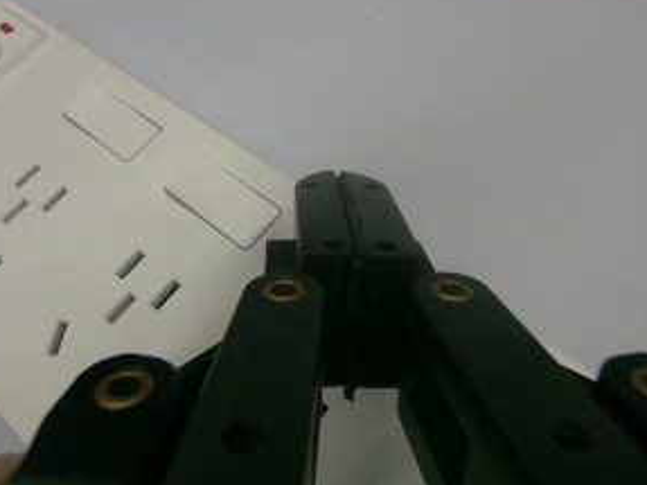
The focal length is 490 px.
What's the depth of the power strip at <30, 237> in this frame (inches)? Close to 4.8 inches.
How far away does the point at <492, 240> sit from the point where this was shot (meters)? Approximately 0.139 meters.
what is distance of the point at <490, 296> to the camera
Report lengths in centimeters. Approximately 7.9 centimeters.
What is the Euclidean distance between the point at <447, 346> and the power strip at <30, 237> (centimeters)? Roughly 10.9 centimeters.
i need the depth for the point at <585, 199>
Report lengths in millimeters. 143 millimeters from the camera.
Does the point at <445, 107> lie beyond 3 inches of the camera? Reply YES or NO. YES
